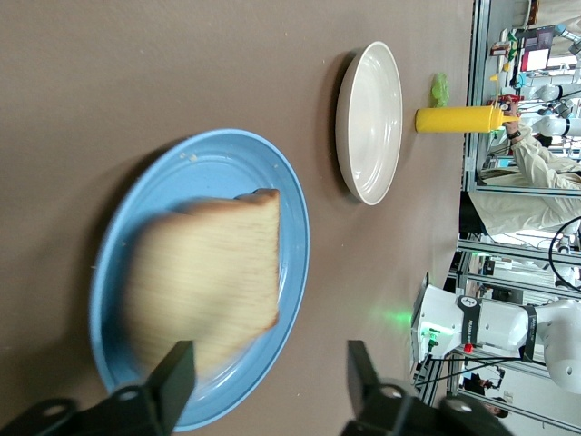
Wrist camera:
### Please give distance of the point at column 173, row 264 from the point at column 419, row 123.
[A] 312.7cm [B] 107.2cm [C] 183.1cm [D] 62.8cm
[D] 62.8cm

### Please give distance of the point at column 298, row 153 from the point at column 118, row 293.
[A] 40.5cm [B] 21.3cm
[B] 21.3cm

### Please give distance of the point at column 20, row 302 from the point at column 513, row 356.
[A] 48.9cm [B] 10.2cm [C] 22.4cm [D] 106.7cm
[D] 106.7cm

